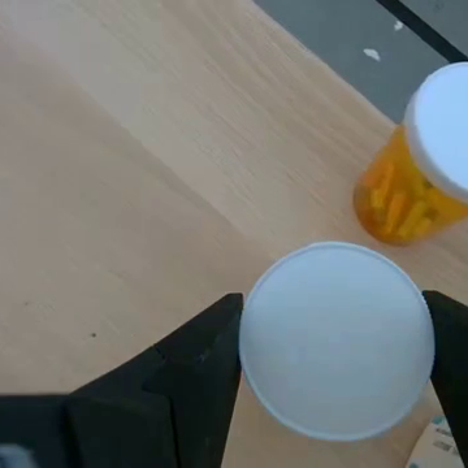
From the wrist camera view, how far is the white-capped orange bottle at [464, 157] from the fingertips? Roughly is fine. 2 inches, roughly.
What depth would a depth sensor at the camera report for the white cap at [337, 333]? Roughly is fine. The depth is 4 inches.
